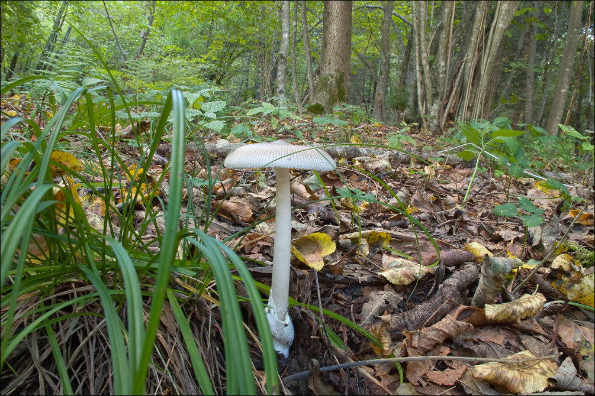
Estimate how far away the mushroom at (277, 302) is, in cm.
29.5
